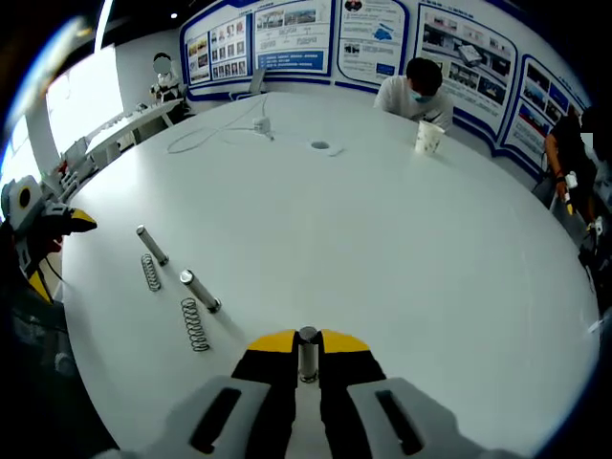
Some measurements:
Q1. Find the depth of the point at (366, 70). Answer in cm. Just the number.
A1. 142.9

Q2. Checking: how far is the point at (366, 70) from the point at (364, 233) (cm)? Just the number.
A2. 207.5

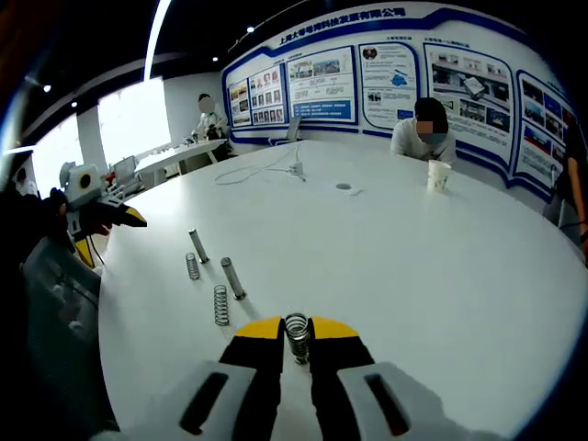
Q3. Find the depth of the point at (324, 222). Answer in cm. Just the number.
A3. 34.6

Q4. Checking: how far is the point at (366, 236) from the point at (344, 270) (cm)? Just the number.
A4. 8.6

